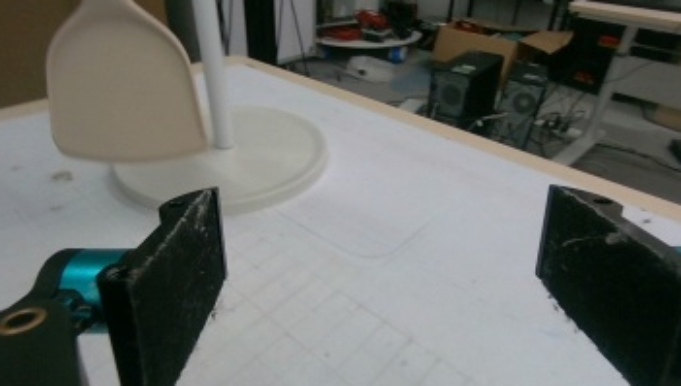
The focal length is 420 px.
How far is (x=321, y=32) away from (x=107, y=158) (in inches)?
108.57

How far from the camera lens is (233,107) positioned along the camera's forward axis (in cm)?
51.2

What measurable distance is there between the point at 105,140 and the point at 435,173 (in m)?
0.287

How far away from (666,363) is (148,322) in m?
0.082

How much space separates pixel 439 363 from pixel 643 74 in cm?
181.6

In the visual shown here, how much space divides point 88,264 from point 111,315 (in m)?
0.014

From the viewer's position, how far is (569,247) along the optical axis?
3.61 inches

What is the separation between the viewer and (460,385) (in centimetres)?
23.0

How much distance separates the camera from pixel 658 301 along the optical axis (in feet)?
0.221

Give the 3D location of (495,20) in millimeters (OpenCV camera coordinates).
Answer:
(1114, -1241, 3031)

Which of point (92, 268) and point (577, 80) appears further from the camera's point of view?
point (577, 80)

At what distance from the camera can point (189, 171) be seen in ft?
1.264

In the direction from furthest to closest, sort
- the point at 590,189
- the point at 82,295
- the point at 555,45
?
the point at 555,45
the point at 590,189
the point at 82,295

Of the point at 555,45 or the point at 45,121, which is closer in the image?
the point at 45,121

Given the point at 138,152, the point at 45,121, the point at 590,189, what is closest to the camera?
the point at 138,152

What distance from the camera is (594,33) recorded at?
2.391 meters

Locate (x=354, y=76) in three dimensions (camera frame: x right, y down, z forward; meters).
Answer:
(0.083, -0.720, 2.614)

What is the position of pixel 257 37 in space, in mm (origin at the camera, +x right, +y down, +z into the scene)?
(-277, -515, 1398)

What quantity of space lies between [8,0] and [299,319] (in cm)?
164.8

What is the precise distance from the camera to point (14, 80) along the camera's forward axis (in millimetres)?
1423

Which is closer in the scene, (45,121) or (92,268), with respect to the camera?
(92,268)

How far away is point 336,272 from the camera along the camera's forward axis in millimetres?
299

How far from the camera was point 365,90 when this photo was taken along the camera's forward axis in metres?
2.425
